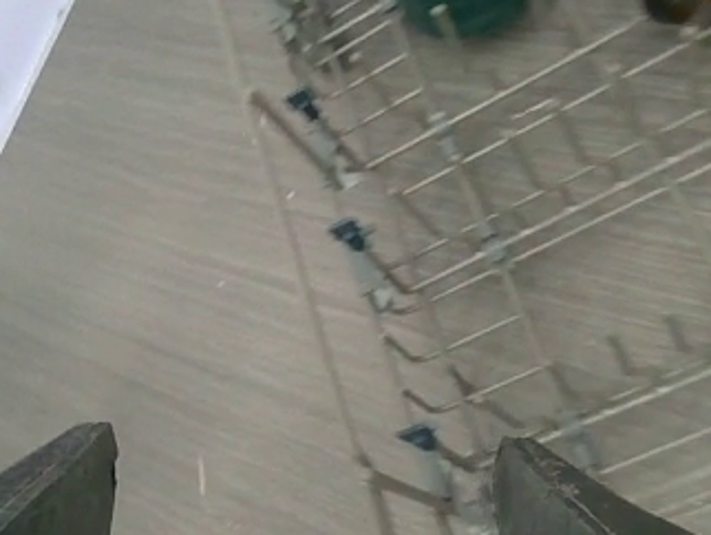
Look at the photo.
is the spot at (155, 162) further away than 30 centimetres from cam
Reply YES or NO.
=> YES.
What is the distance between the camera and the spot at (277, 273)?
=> About 54.6 centimetres.
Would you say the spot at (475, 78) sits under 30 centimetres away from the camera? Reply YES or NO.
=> NO.
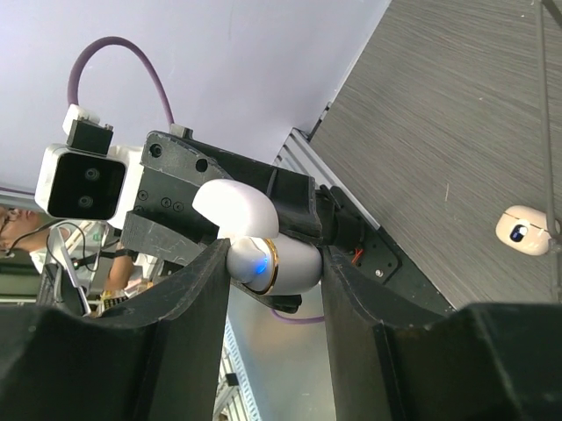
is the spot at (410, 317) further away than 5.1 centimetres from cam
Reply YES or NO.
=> YES.
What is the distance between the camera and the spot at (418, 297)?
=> About 45.4 centimetres.
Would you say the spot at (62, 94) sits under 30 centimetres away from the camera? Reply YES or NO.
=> NO.
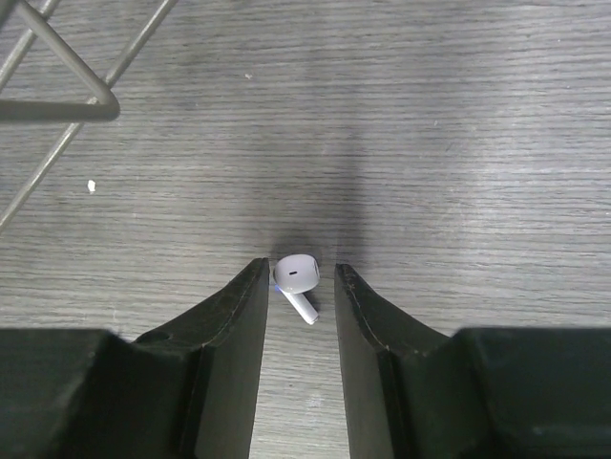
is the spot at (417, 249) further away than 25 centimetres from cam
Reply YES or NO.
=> NO.
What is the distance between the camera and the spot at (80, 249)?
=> About 16.6 centimetres.
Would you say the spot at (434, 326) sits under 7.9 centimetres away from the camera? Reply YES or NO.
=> NO.
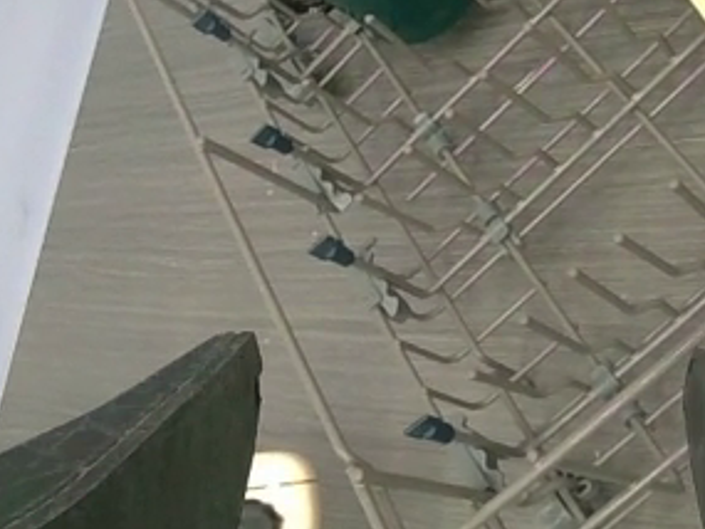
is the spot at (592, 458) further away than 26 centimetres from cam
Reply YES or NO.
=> YES.
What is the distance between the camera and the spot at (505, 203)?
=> About 52.1 centimetres.
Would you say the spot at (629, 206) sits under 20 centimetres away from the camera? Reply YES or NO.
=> NO.
